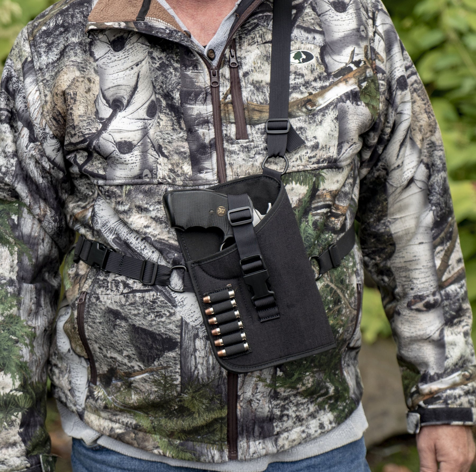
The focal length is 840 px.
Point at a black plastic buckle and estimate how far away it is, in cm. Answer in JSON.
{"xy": [257, 278], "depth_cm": 107.1}
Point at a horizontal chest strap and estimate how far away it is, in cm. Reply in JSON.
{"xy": [128, 265], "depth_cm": 113.0}
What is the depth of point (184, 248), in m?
1.086
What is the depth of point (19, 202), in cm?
118.6
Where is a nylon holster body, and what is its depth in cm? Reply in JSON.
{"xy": [282, 281], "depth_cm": 109.2}
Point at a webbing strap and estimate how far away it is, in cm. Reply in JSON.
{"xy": [251, 256], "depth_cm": 106.8}
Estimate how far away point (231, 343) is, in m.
1.078
